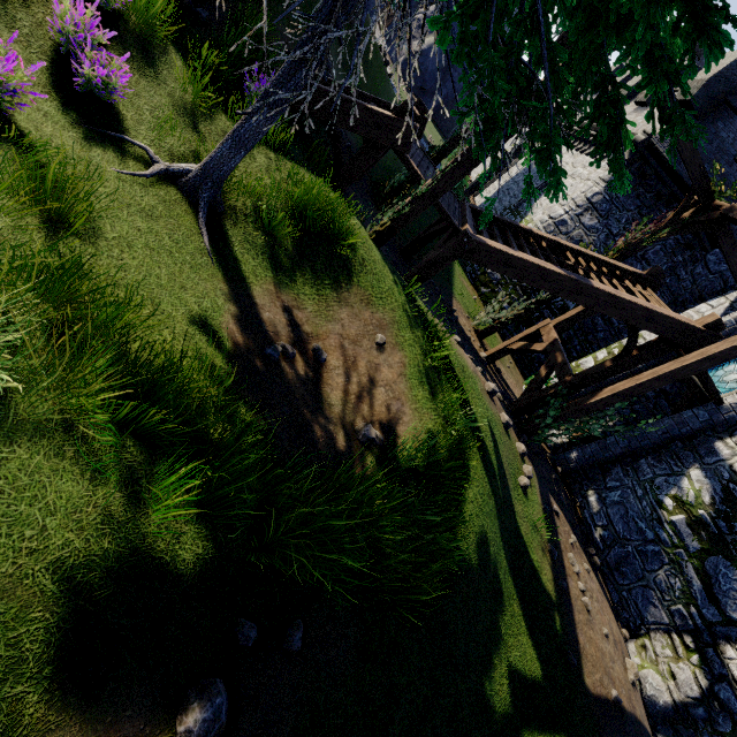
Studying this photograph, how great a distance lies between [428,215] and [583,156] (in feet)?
28.7

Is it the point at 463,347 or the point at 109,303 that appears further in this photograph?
the point at 463,347

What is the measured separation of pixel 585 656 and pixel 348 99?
1113 centimetres

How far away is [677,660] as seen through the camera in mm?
8781

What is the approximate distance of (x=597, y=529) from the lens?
10.2 meters

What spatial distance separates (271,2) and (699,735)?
18.2 m

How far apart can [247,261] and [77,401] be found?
2.96 m

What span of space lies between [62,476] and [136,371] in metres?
0.81

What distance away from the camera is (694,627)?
887 centimetres

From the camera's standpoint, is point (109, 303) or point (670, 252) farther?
point (670, 252)

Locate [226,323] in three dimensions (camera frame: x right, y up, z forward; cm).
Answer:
(-163, 52, 421)

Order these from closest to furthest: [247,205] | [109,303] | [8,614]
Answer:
1. [8,614]
2. [109,303]
3. [247,205]

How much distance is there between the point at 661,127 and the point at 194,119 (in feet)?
18.4

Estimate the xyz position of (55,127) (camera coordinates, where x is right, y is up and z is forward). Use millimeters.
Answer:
(-3253, 2510, 3834)

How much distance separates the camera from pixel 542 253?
10008 mm

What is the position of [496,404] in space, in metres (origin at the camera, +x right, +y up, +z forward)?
(2.84, -0.80, 8.16)

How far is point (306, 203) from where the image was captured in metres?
5.56

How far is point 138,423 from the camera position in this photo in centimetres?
276

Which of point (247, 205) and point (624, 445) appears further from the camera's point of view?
point (624, 445)

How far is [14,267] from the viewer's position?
8.91ft

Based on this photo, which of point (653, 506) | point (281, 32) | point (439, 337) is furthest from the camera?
point (653, 506)

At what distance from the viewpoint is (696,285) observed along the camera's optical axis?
15758 mm

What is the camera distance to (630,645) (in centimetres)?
938
